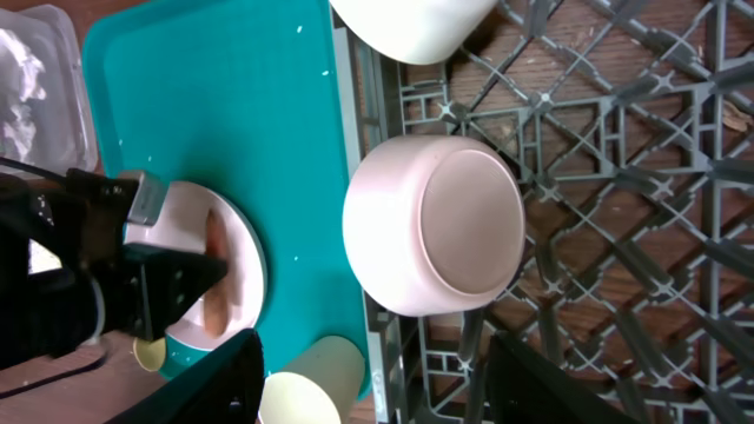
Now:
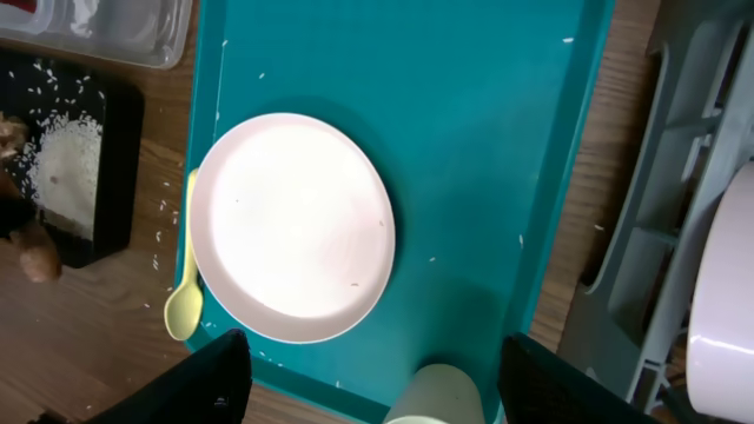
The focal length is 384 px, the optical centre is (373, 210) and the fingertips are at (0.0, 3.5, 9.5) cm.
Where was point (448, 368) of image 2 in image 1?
[332, 337]
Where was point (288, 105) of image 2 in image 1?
[174, 176]
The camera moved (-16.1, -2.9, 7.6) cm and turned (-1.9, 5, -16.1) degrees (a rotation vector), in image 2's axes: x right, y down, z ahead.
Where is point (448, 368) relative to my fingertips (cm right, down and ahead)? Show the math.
Match in image 1: (332, 337)
Lens distortion: small
With the camera's turn undone = (332, 337) rotated by (1.9, -5, 16.1) degrees = (266, 304)
Disparity in x = 266 - 448 = -182 px
Pixels from centre = 266 - 373 = -107 px
Depth = (focal length * move right - pixels from centre * move ahead) / disparity = (384 * (-16.1) - (-107) * 7.6) / (-182) = (-6182.4 - (-813.2)) / (-182) = -5369.2 / (-182) = 29.5 cm
Right of the camera = (x - centre x) * depth / focal length = (448 - 373) * 29.5 / 384 = 5.8 cm
Down from the camera = (y - centre y) * depth / focal length = (368 - 210) * 29.5 / 384 = 12.1 cm
From the fingertips = (right, down, depth) - fingertips = (5.8, 12.1, 29.5) - (0.0, 3.5, 9.5) = (5.8, 8.6, 20.0) cm
Between the fingers? no
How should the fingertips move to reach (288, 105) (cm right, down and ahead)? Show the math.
Match in image 1: (174, 176)
Lens distortion: small
With the camera's turn undone = (174, 176) rotated by (1.9, -5, 16.1) degrees = (149, 99)
Disparity in x = 149 - 288 = -139 px
Pixels from centre = 149 - 373 = -224 px
Depth = (focal length * move right - pixels from centre * move ahead) / disparity = (384 * (-16.1) - (-224) * 7.6) / (-139) = (-6182.4 - (-1702.4)) / (-139) = -4480 / (-139) = 32.2 cm
Right of the camera = (x - centre x) * depth / focal length = (288 - 373) * 32.2 / 384 = -7.1 cm
Down from the camera = (y - centre y) * depth / focal length = (105 - 210) * 32.2 / 384 = -8.8 cm
From the fingertips = (right, down, depth) - fingertips = (-7.1, -8.8, 32.2) - (0.0, 3.5, 9.5) = (-7.1, -12.3, 22.7) cm
Between the fingers? no
